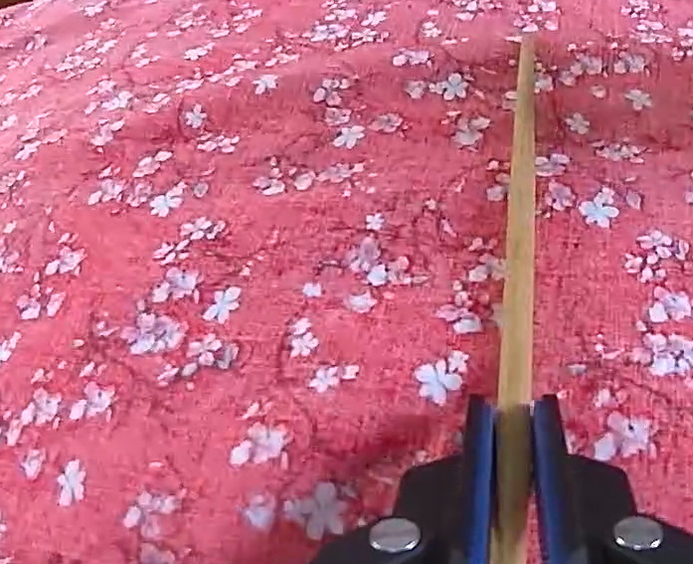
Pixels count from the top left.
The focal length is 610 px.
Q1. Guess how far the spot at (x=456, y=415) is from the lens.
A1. It's 13.1 centimeters away.

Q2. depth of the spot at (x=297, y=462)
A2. About 12.9 centimeters from the camera.

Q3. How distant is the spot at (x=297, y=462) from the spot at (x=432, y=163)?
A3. Looks like 9.8 centimeters.

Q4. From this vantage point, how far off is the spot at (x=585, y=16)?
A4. It's about 22.6 centimeters away.

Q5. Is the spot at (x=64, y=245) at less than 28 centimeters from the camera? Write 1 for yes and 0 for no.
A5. 1

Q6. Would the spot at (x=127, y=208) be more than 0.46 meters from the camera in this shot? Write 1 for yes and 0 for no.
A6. 0

